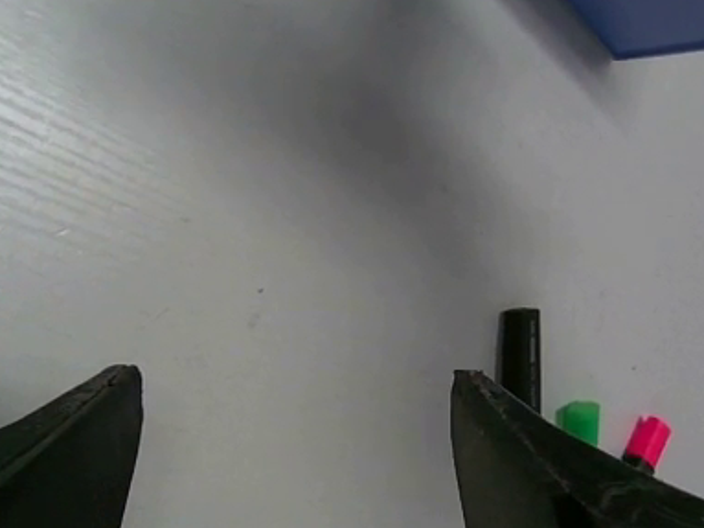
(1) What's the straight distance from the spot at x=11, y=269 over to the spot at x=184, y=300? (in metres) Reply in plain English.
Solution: The vector from the spot at x=11, y=269 to the spot at x=184, y=300 has a length of 0.062m.
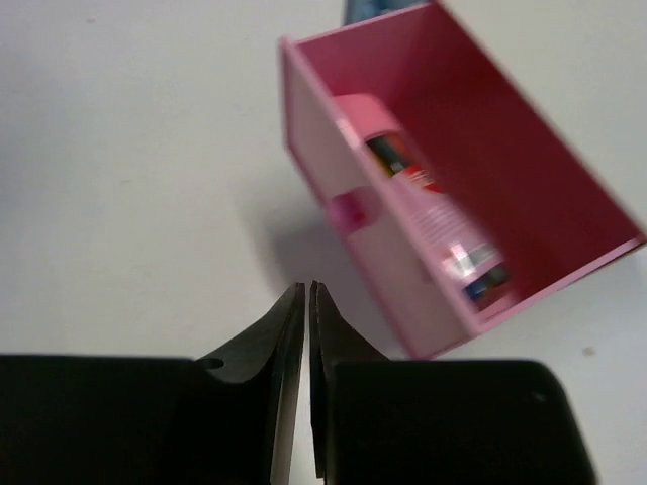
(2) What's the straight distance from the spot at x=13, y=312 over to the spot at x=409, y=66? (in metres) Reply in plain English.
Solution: The vector from the spot at x=13, y=312 to the spot at x=409, y=66 has a length of 0.301m.
